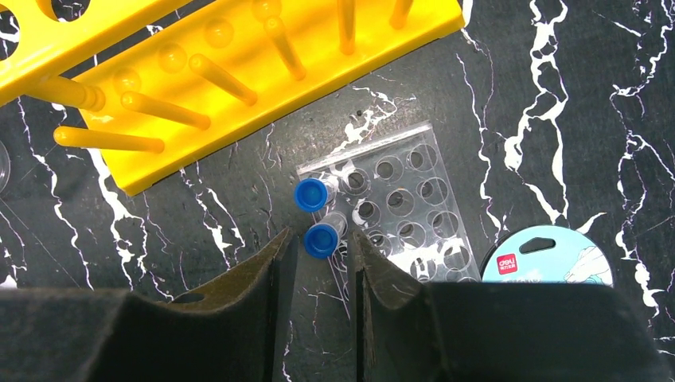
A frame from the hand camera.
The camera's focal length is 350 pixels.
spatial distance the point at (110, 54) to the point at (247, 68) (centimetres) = 9.6
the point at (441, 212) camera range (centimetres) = 21.4
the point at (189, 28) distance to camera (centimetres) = 20.1
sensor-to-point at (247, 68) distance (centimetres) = 20.2
